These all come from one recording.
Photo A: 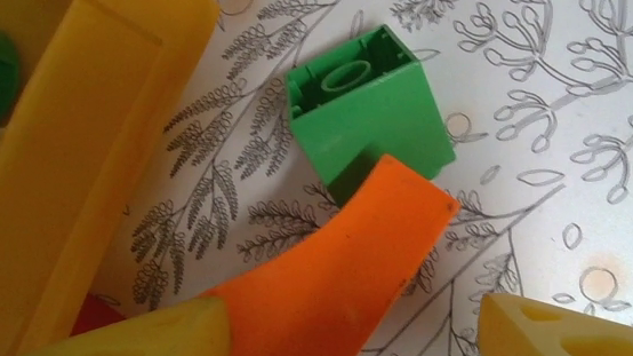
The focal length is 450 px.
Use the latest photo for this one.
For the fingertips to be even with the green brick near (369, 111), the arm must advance 0.9 inches.
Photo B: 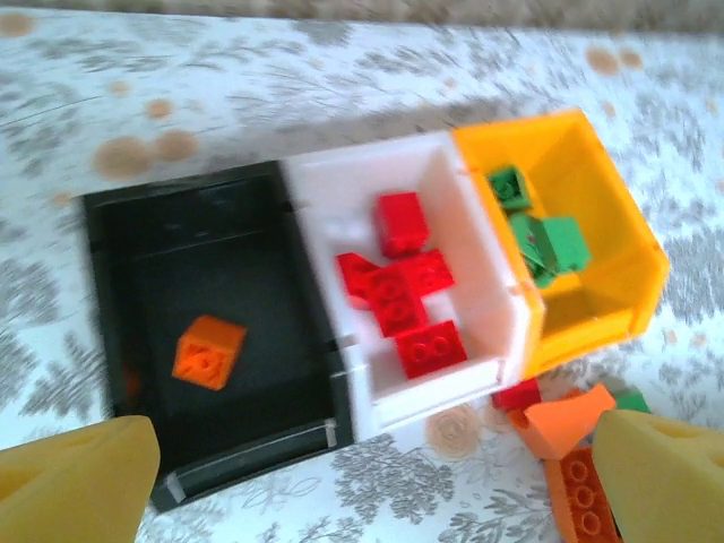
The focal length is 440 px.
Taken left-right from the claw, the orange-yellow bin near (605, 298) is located 7.5 inches to the right.
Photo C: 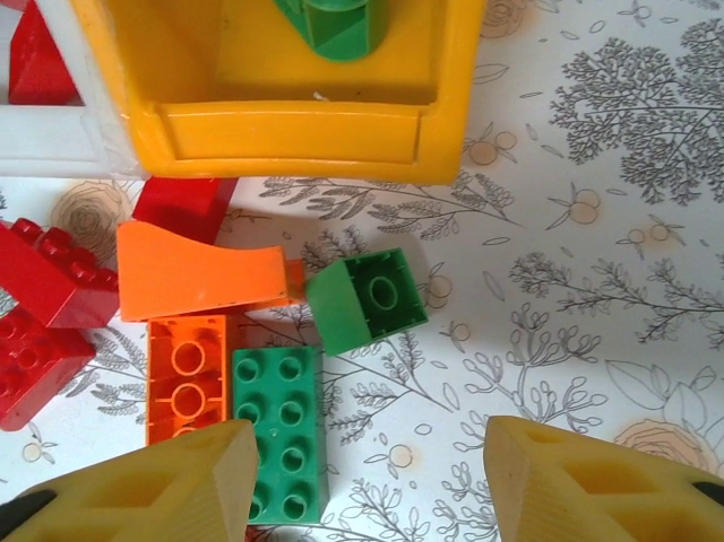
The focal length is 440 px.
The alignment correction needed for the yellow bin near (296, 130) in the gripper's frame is 1.0 inches to the left and 2.0 inches up.
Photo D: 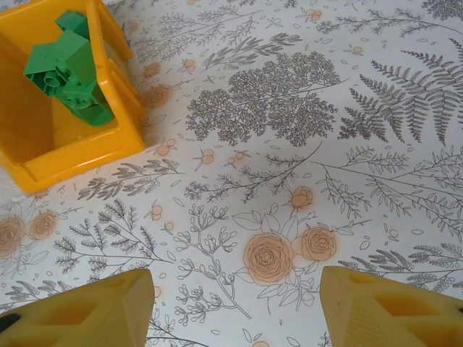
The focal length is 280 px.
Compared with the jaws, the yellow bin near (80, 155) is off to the left.
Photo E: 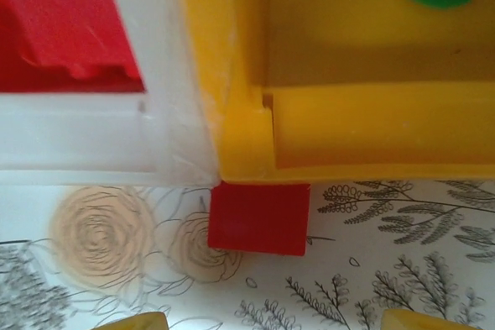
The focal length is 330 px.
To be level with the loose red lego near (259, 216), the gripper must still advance 0.9 inches.
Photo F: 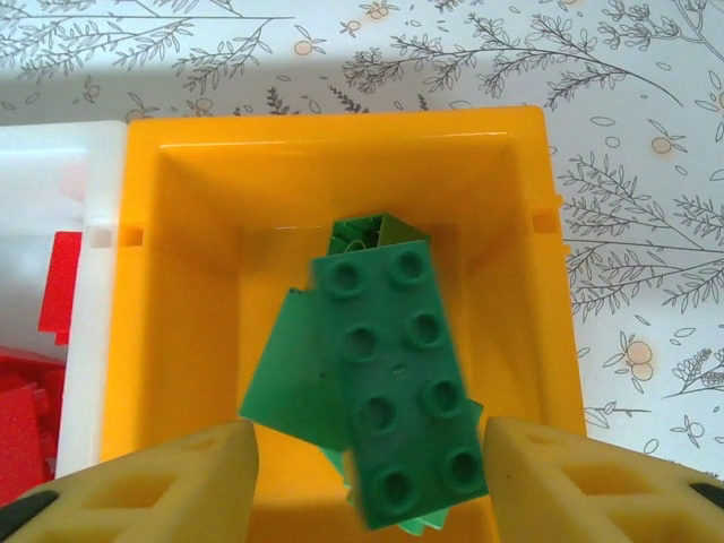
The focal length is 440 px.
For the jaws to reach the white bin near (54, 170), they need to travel 3.8 inches to the left, 1.7 inches up and 2.6 inches forward.
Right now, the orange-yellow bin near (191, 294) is 3.1 inches from the gripper tips.
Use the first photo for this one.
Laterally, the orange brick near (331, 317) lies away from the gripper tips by 0.2 inches to the left.
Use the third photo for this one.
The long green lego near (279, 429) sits 3.1 inches from the gripper's fingertips.
